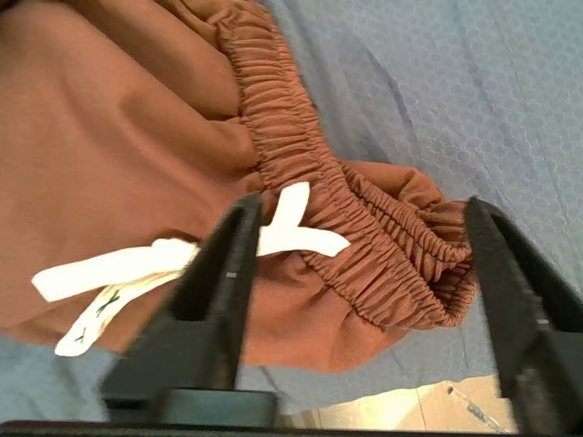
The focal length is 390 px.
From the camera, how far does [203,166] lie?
187 millimetres

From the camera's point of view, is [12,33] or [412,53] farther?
[412,53]

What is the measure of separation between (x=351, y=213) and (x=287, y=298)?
0.05m

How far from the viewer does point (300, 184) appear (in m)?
0.18

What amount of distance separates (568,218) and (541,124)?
5.9 cm

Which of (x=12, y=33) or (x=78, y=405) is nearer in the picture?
(x=12, y=33)

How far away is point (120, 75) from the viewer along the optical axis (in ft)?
0.58

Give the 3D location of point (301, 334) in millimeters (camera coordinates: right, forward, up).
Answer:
(5, 187, -56)

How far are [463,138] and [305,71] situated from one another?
104 millimetres

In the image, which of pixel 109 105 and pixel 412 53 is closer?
pixel 109 105

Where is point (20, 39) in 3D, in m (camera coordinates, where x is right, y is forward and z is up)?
(-0.113, 0.173, 0.076)

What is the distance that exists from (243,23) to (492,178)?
16.7 cm

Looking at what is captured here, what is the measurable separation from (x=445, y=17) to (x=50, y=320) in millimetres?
267

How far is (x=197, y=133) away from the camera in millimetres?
184

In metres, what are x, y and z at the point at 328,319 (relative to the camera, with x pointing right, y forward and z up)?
(0.018, 0.186, -0.049)

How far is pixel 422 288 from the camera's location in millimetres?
180

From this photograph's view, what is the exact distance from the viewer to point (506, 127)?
218 millimetres

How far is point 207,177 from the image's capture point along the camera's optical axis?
0.19 m

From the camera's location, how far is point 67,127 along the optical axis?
17.1 centimetres

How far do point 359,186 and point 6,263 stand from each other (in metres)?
0.16

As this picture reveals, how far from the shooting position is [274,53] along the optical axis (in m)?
0.22
